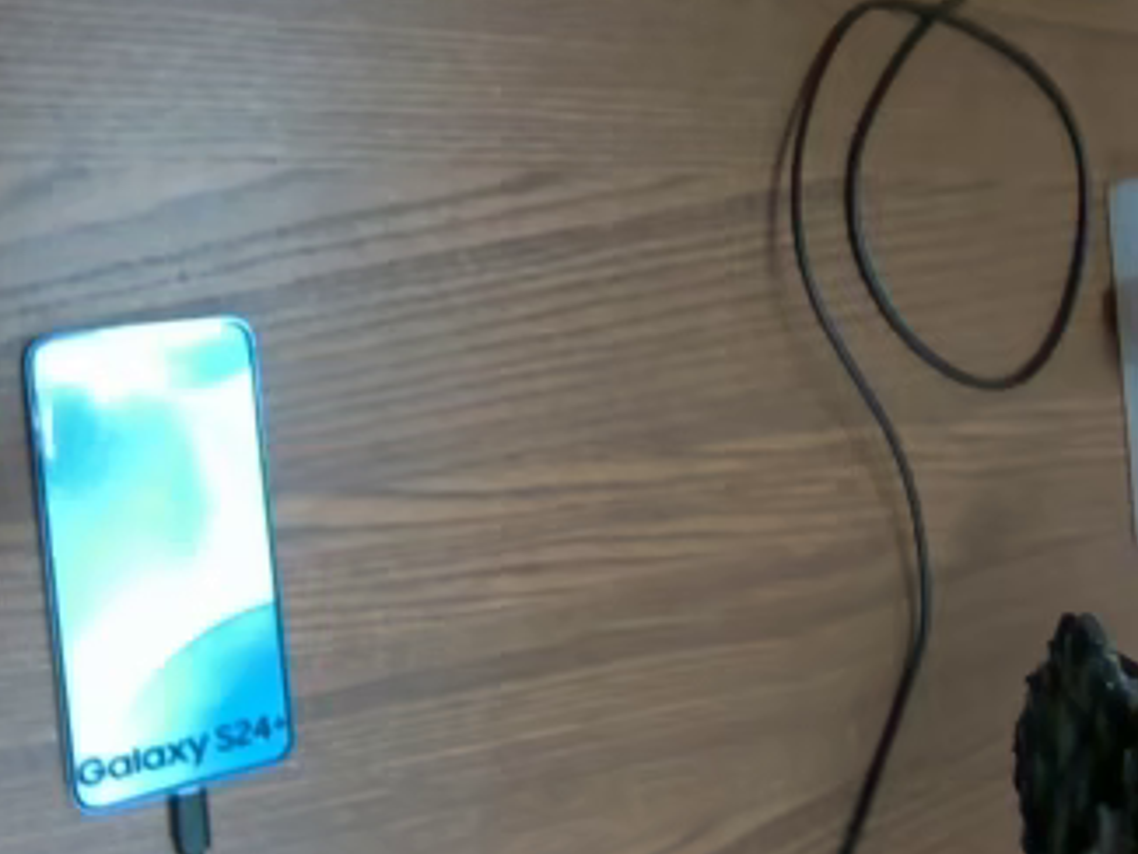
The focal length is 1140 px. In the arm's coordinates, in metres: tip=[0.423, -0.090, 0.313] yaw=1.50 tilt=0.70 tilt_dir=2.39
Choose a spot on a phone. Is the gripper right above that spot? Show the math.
Phone: at (138, 390)
Spot straight below the gripper: (51, 454)
Offset right in the picture ≈ 0.027 m
Offset up in the picture ≈ 0.022 m
Picture right, in the arm's axes = (cos(yaw), sin(yaw)) = (cos(1.50), sin(1.50)) = (0.071, 0.997)
Picture up, in the arm's axes = (-sin(yaw), cos(yaw)) = (-0.997, 0.071)
Move = offset right × picture right + offset up × picture up = 0.027 × (0.071, 0.997) + 0.022 × (-0.997, 0.071) = (-0.020, 0.028) m
New position = tip + move = (0.423, -0.090) + (-0.020, 0.028) = (0.403, -0.062) m
Length of the move = √((-0.020)² + 0.028²) = 0.034 m
Lined up (within 0.02 m)? 0.034 ≥ 0.02, so no
